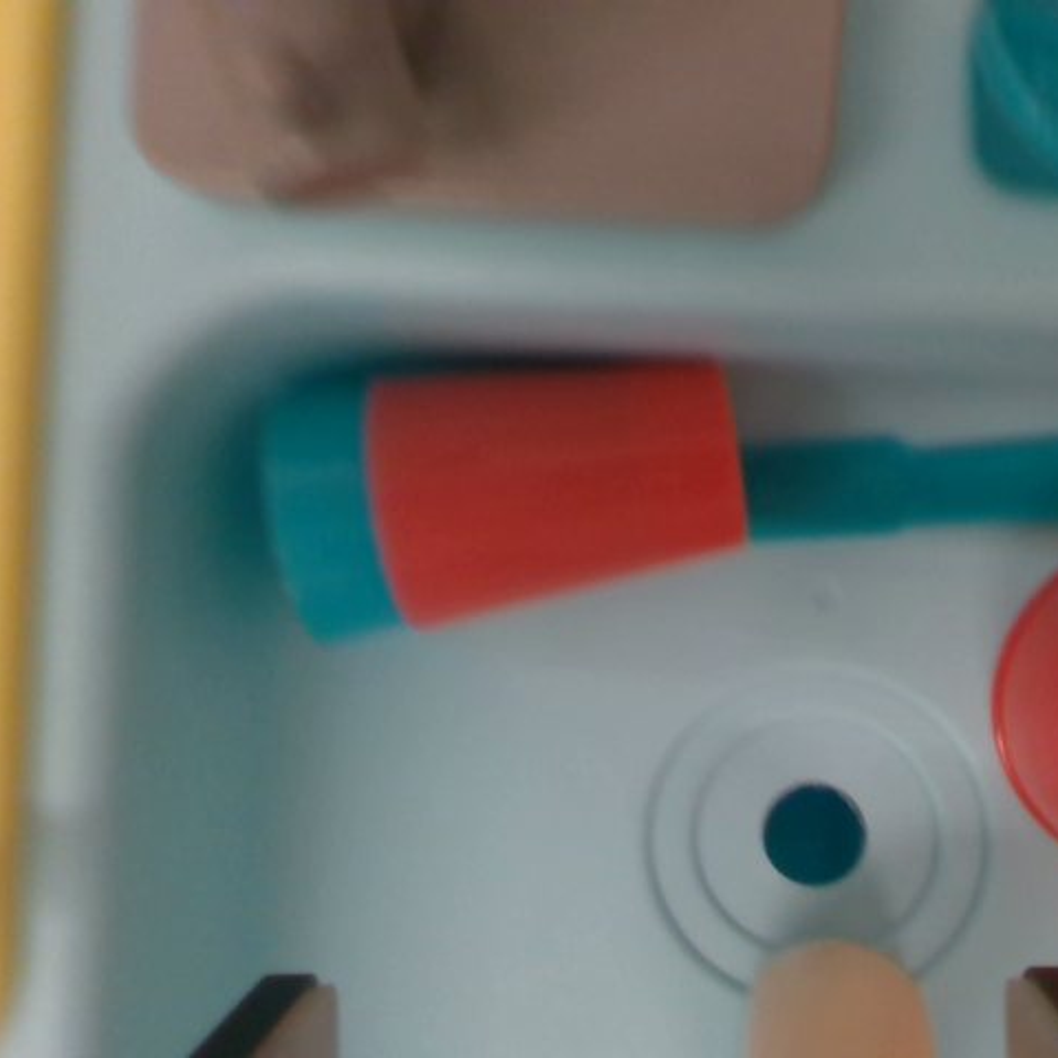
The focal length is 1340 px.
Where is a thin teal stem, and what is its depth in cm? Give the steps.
Location: (997, 483)
Edges: (991, 442), (995, 521)
Span in pixels = √((995 − 991)² + (521 − 442)²) = 79 px
Physical span ≈ 1.3 cm
Distance from the camera = focal length × physical span / span in pixels = 1340 × 1.3 / 79 = 22.1 cm
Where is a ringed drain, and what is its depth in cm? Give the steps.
Location: (814, 834)
Edges: (648, 834), (984, 816)
Span in pixels = √((984 − 648)² + (834 − 816)²) = 336 px
Physical span ≈ 5.9 cm
Distance from the camera = focal length × physical span / span in pixels = 1340 × 5.9 / 336 = 23.5 cm
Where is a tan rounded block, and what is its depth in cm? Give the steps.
Location: (490, 100)
Edges: (133, 112), (834, 112)
Span in pixels = 834 − 133 = 701 px
Physical span ≈ 8.0 cm
Distance from the camera = focal length × physical span / span in pixels = 1340 × 8.0 / 701 = 15.3 cm
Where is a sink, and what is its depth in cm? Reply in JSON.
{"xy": [402, 860], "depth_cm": 23.7}
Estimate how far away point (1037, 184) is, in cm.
16.9
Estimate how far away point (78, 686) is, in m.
0.18
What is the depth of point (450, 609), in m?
0.20
